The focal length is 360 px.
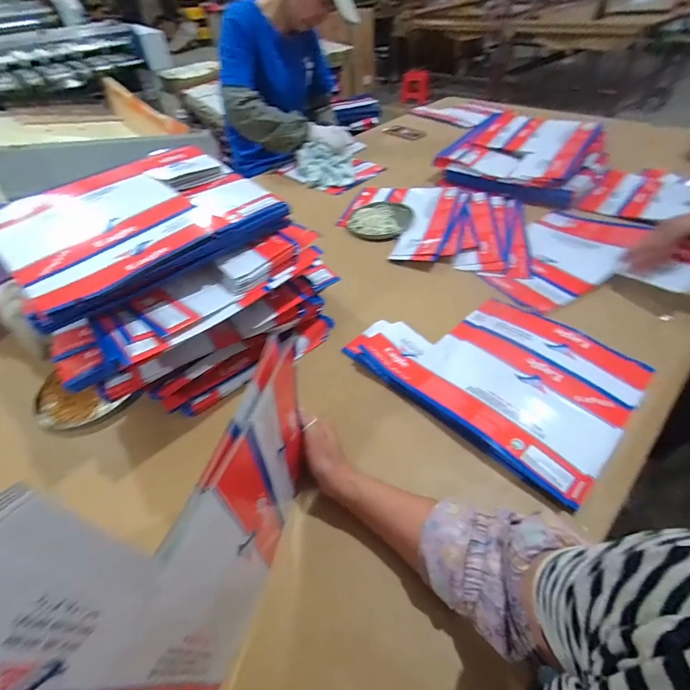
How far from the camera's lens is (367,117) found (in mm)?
1672

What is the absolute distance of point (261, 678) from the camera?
0.339m

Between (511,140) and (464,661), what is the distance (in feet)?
3.917

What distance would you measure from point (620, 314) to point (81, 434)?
2.831 ft

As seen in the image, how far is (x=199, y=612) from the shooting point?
10.26 inches

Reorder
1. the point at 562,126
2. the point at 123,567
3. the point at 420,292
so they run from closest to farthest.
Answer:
the point at 123,567 < the point at 420,292 < the point at 562,126

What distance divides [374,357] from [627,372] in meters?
0.393

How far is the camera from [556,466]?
0.436 meters

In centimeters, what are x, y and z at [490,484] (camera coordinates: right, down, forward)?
(19.3, 18.4, 47.3)

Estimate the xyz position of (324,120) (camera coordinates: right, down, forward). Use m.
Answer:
(-0.082, -0.887, 1.409)

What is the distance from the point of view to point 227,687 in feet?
1.091

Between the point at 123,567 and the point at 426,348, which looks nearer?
the point at 123,567

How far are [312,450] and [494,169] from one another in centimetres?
91.5

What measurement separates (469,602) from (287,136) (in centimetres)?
124.4

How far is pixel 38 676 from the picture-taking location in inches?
5.30

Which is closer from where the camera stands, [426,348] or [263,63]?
[426,348]

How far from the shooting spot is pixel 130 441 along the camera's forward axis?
52.4 centimetres

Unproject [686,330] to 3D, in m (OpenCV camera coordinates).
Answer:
(0.500, -0.022, 0.523)

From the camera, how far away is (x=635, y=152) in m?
1.176

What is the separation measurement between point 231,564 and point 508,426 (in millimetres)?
370

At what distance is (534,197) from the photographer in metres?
0.917

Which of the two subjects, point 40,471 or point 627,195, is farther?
point 627,195

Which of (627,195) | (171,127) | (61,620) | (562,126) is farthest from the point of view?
(171,127)
